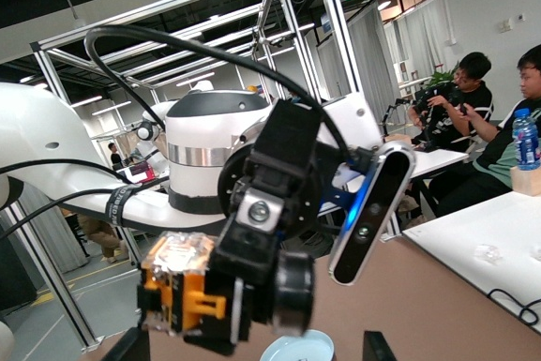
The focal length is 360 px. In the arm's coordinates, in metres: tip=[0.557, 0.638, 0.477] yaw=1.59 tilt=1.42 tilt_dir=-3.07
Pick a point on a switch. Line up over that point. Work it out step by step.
Switch: pixel (183, 297)
Spot straight below the gripper: below the image
Error right in the image ≈ -0.040 m
Error up in the image ≈ 0.035 m
Image right, in the arm's axes = (cos(yaw), sin(yaw)) = (cos(1.59), sin(1.59)) = (-0.019, 1.000)
Image up, in the arm's axes = (-sin(yaw), cos(yaw)) = (-1.000, -0.019)
Move = error right × image right + error up × image up = -0.040 × (-0.019, 1.000) + 0.035 × (-1.000, -0.019) = (-0.034, -0.041) m
Target = tip + move = (0.557, 0.638) + (-0.034, -0.041) = (0.523, 0.597) m
Distance to move = √((-0.034)² + (-0.041)²) = 0.053 m
Lined up before the move (within 0.02 m)? 0.053 ≥ 0.02, so no
